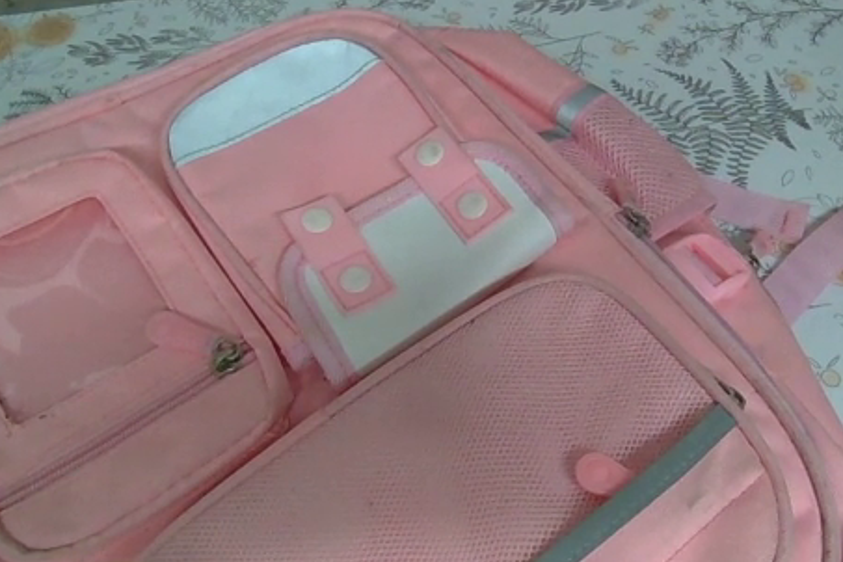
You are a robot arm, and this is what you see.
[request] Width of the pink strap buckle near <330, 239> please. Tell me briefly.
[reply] The pink strap buckle near <330, 239>: about 2.4 cm.
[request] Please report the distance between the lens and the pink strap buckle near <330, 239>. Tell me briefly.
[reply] The pink strap buckle near <330, 239> sits about 30.6 cm away.
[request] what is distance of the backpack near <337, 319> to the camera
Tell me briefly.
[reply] About 28.9 cm from the camera.
